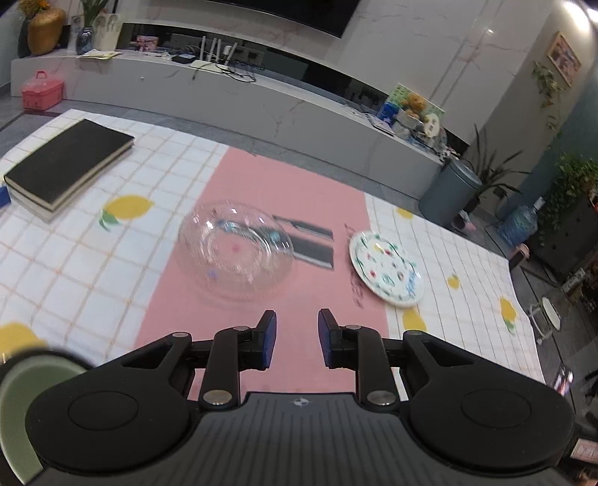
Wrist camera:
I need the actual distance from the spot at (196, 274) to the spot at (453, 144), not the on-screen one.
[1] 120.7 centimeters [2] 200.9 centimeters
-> [2] 200.9 centimeters
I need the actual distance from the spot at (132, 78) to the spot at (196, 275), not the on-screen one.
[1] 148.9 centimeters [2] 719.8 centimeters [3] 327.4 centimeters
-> [1] 148.9 centimeters
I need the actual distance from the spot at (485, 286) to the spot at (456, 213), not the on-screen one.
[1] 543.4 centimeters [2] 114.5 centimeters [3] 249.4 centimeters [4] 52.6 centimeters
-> [2] 114.5 centimeters
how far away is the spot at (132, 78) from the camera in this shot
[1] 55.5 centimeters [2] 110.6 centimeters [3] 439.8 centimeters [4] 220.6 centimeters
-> [2] 110.6 centimeters
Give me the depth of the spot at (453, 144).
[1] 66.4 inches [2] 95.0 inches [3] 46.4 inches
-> [1] 66.4 inches
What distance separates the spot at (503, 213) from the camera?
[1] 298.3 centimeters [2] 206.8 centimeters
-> [2] 206.8 centimeters
